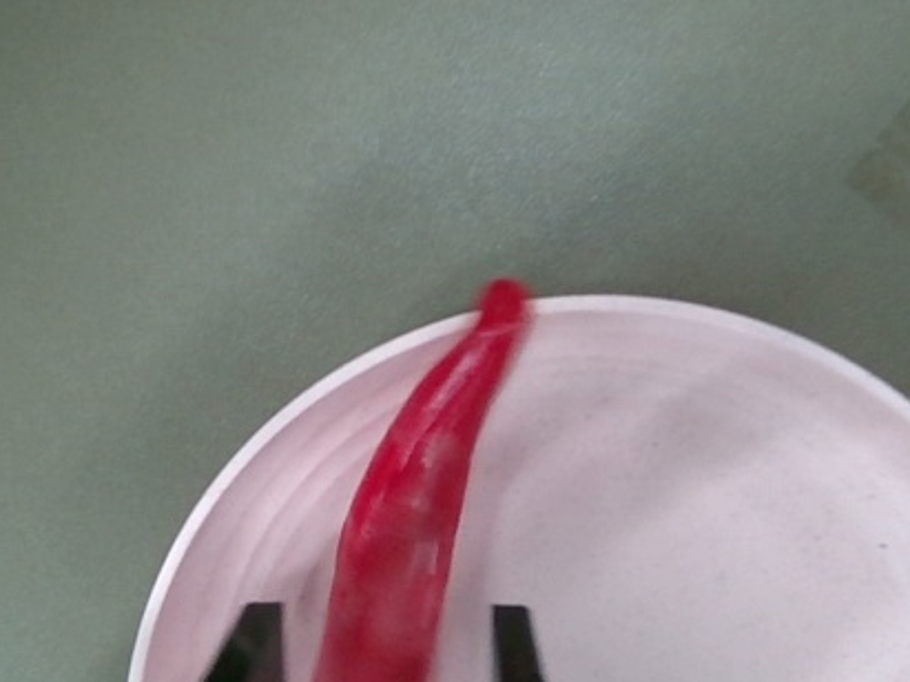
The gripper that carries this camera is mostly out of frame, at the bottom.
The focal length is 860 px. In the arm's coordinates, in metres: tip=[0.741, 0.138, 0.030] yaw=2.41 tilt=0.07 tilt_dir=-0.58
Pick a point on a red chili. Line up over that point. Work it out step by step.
Red chili: at (399, 530)
Spot straight below the gripper: (399, 602)
Gap right in the picture ≈ 0.000 m
Gap up in the picture ≈ 0.016 m
Picture right, in the arm's axes = (cos(yaw), sin(yaw)) = (cos(2.41), sin(2.41)) = (-0.744, 0.668)
Picture up, in the arm's axes = (-sin(yaw), cos(yaw)) = (-0.668, -0.744)
Move = gap right × picture right + gap up × picture up = 0.000 × (-0.744, 0.668) + 0.016 × (-0.668, -0.744) = (-0.011, -0.012) m
New position = tip + move = (0.741, 0.138) + (-0.011, -0.012) = (0.730, 0.126) m
Length of the move = √((-0.011)² + (-0.012)²) = 0.016 m
Lined up already (within 0.02 m)? 0.016 < 0.02, so yes
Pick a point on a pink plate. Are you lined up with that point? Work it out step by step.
Pink plate: at (745, 539)
Spot straight below the gripper: (399, 602)
Gap right in the picture ≈ 0.076 m
Gap up in the picture ≈ 0.011 m
Picture right, in the arm's axes = (cos(yaw), sin(yaw)) = (cos(2.41), sin(2.41)) = (-0.744, 0.668)
Picture up, in the arm's axes = (-sin(yaw), cos(yaw)) = (-0.668, -0.744)
Move = gap right × picture right + gap up × picture up = 0.076 × (-0.744, 0.668) + 0.011 × (-0.668, -0.744) = (-0.064, 0.043) m
New position = tip + move = (0.741, 0.138) + (-0.064, 0.043) = (0.677, 0.181) m
Length of the move = √((-0.064)² + 0.043²) = 0.077 m
Lined up (within 0.02 m)? 0.077 ≥ 0.02, so no
